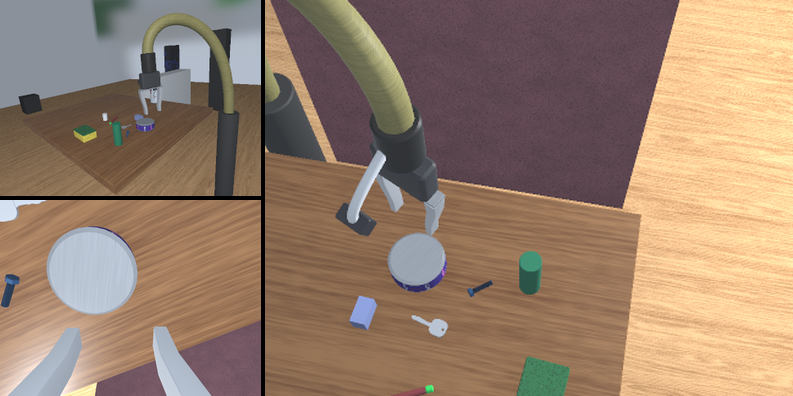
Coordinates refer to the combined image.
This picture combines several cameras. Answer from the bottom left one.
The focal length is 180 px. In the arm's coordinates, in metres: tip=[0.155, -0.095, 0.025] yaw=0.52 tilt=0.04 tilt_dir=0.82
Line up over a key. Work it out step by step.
Key: pixel (12, 208)
Where the gripper would land: (118, 307)
Error right in the image: about -0.097 m
Error up in the image: about 0.094 m
Image right, in the arm's axes = (cos(yaw), sin(yaw)) = (cos(0.52), sin(0.52)) = (0.868, 0.497)
Image up, in the arm's axes = (-sin(yaw), cos(yaw)) = (-0.497, 0.868)
Move = error right * image right + error up * image up = -0.097 * (0.868, 0.497) + 0.094 * (-0.497, 0.868) = (-0.131, 0.033) m
Target = tip + move = (0.155, -0.095) + (-0.131, 0.033) = (0.024, -0.062) m
Length of the move = sqrt((-0.131)^2 + 0.033^2) = 0.135 m
Lined up before the move (within 0.02 m)? 0.135 >= 0.02, so no
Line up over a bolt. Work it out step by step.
Bolt: pixel (9, 289)
Where the gripper would land: (118, 307)
Error right in the image: about -0.118 m
Error up in the image: about 0.016 m
Image right, in the arm's axes = (cos(yaw), sin(yaw)) = (cos(0.52), sin(0.52)) = (0.868, 0.497)
Image up, in the arm's axes = (-sin(yaw), cos(yaw)) = (-0.497, 0.868)
Move = error right * image right + error up * image up = -0.118 * (0.868, 0.497) + 0.016 * (-0.497, 0.868) = (-0.110, -0.045) m
Target = tip + move = (0.155, -0.095) + (-0.110, -0.045) = (0.045, -0.140) m
Length of the move = sqrt((-0.110)^2 + (-0.045)^2) = 0.119 m
Lined up before the move (within 0.02 m)? 0.119 >= 0.02, so no
